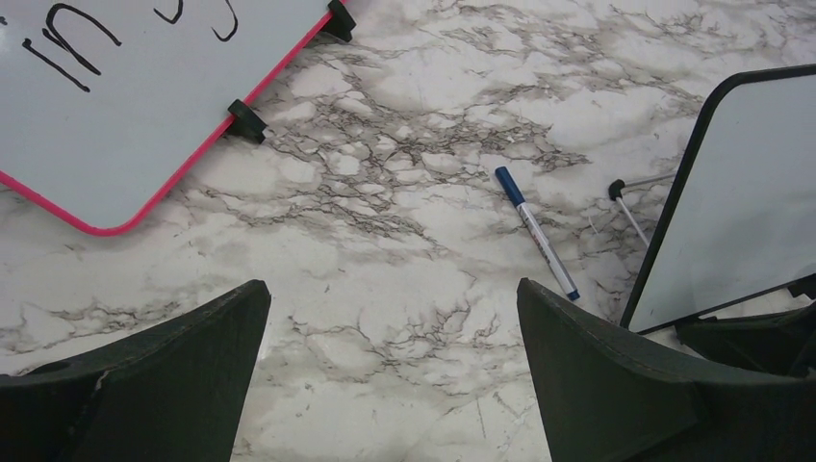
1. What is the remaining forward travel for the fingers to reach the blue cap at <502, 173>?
The blue cap at <502, 173>: 22.3cm.
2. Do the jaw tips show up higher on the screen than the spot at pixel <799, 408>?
Yes.
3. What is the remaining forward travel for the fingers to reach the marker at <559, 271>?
The marker at <559, 271>: 13.3cm.
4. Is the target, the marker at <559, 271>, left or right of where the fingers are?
That's right.
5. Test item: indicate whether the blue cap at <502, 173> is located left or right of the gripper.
The blue cap at <502, 173>? right.
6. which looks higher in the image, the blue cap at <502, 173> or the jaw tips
The blue cap at <502, 173> is higher in the image.
